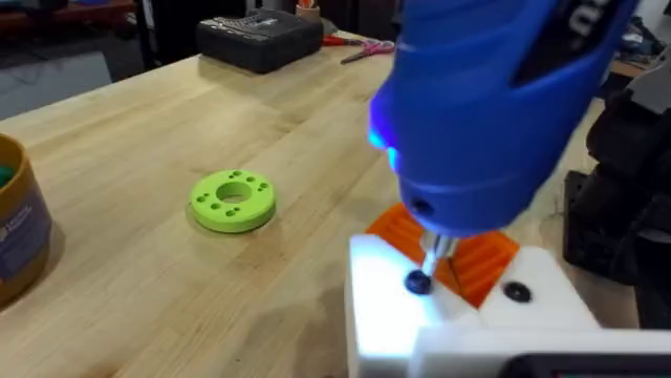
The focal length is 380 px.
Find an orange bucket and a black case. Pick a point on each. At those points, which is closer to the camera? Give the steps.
Orange bucket: at (24, 213), depth ≈ 28.5 cm
Black case: at (266, 40), depth ≈ 69.8 cm
Depths: 28.5 < 69.8
Answer: orange bucket
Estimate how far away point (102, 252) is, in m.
0.351
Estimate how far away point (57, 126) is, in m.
0.508
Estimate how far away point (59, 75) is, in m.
1.330
